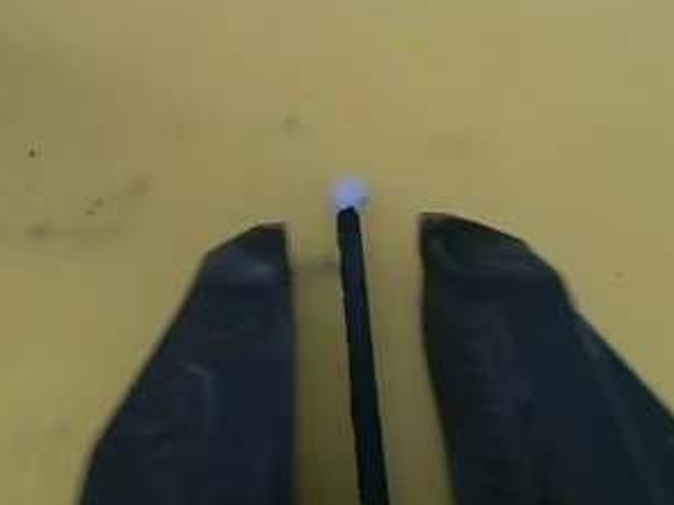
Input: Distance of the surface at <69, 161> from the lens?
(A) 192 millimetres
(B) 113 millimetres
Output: B
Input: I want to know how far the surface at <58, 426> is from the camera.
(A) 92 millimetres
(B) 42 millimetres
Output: A
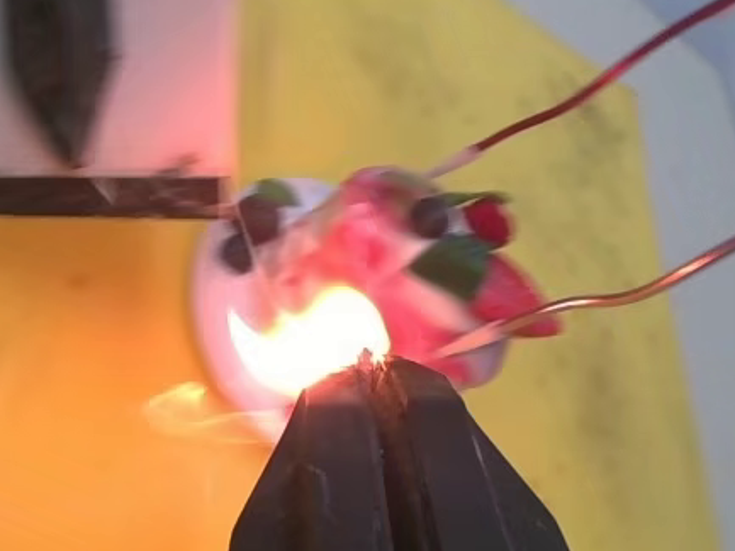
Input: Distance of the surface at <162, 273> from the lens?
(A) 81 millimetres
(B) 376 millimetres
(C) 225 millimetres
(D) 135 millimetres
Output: C
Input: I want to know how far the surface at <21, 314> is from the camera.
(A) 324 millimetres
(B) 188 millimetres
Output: B
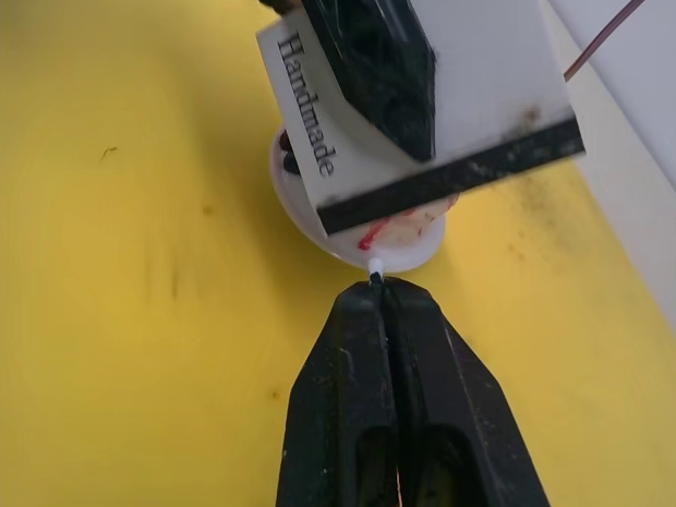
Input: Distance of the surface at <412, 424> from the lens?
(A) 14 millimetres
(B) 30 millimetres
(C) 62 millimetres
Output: C
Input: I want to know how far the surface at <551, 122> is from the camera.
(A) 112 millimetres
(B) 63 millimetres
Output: A
